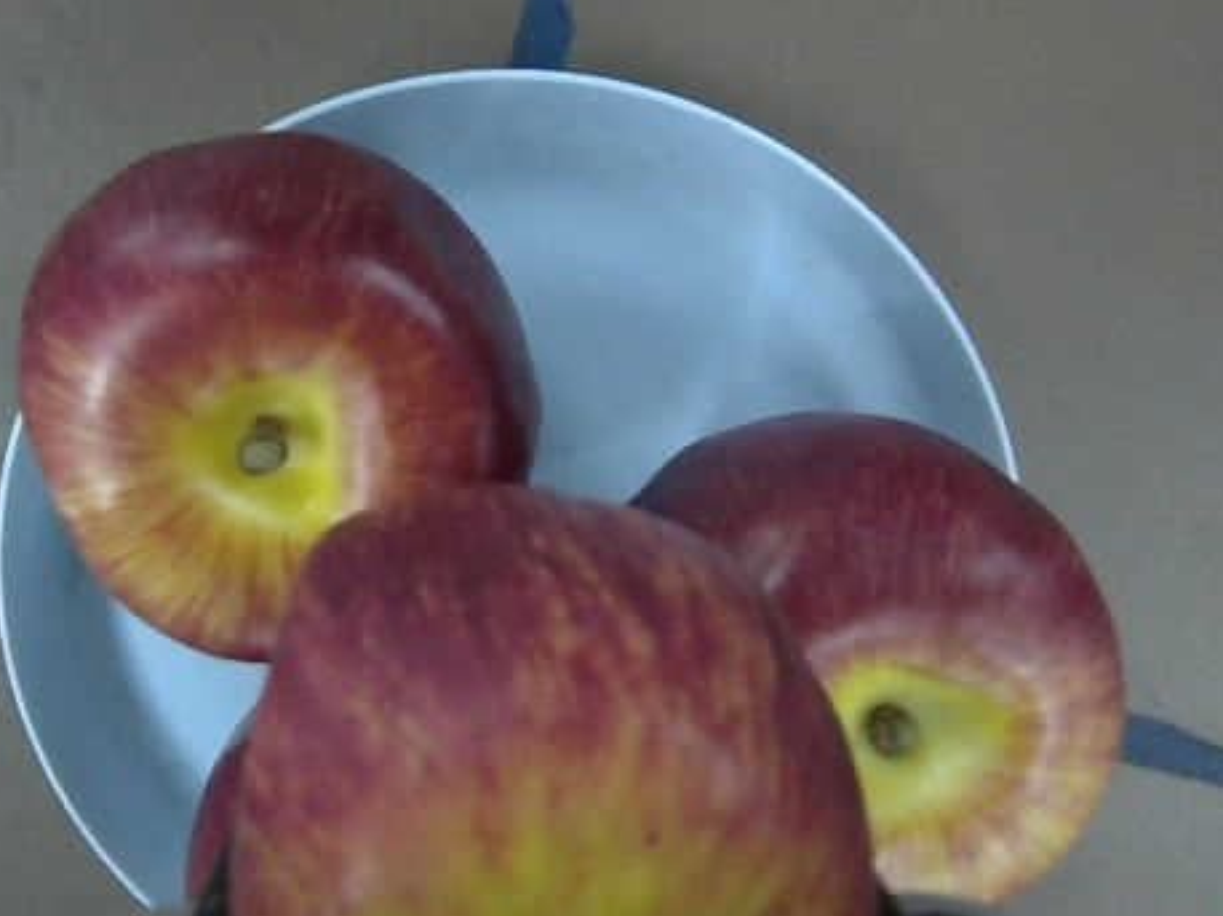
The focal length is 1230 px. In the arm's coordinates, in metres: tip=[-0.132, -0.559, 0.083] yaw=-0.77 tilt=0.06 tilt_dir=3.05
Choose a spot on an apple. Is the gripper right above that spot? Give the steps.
Apple: pixel (535, 813)
Going straight down, the gripper lands at: (516, 624)
Gap right in the picture ≈ -0.001 m
Gap up in the picture ≈ 0.031 m, after correcting for the viewing angle (in raw pixels, the point is below the landing spot)
Picture right, in the arm's axes = (cos(yaw), sin(yaw)) = (cos(-0.77), sin(-0.77)) = (0.718, -0.696)
Picture up, in the arm's axes = (-sin(yaw), cos(yaw)) = (0.696, 0.718)
Move = gap right × picture right + gap up × picture up = -0.001 × (0.718, -0.696) + 0.031 × (0.696, 0.718) = (0.021, 0.023) m
New position = tip + move = (-0.132, -0.559) + (0.021, 0.023) = (-0.111, -0.536) m
Length of the move = √(0.021² + 0.023²) = 0.031 m
Lined up (within 0.02 m)? 0.031 ≥ 0.02, so no
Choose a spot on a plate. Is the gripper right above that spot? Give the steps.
Plate: pixel (722, 303)
Going straight down, the gripper lands at: (516, 624)
Gap right in the picture ≈ 0.038 m
Gap up in the picture ≈ 0.062 m
Picture right, in the arm's axes = (cos(yaw), sin(yaw)) = (cos(-0.77), sin(-0.77)) = (0.718, -0.696)
Picture up, in the arm's axes = (-sin(yaw), cos(yaw)) = (0.696, 0.718)
Move = gap right × picture right + gap up × picture up = 0.038 × (0.718, -0.696) + 0.062 × (0.696, 0.718) = (0.070, 0.018) m
New position = tip + move = (-0.132, -0.559) + (0.070, 0.018) = (-0.062, -0.541) m
Length of the move = √(0.070² + 0.018²) = 0.072 m
Lined up (within 0.02 m)? 0.072 ≥ 0.02, so no
